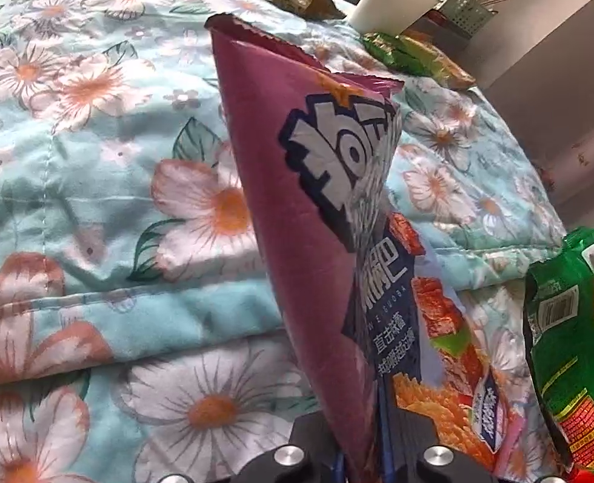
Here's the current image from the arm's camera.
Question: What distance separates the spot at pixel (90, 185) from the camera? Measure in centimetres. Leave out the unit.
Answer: 13

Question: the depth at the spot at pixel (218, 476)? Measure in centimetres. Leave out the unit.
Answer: 11

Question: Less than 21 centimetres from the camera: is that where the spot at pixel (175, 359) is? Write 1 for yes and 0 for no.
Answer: 1

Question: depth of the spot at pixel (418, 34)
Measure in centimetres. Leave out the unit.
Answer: 40

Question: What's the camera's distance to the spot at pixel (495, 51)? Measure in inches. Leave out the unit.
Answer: 44

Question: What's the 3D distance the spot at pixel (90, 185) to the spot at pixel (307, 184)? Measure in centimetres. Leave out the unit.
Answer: 10

